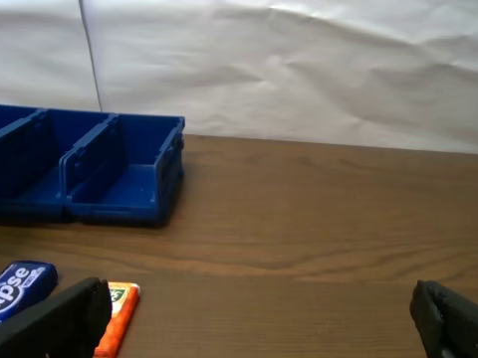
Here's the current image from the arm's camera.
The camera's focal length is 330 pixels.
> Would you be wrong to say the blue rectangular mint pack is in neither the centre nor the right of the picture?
No.
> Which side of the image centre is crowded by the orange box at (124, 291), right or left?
Left.
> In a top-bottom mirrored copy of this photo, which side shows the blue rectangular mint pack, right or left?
Left.
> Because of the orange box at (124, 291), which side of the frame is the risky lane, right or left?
Left.
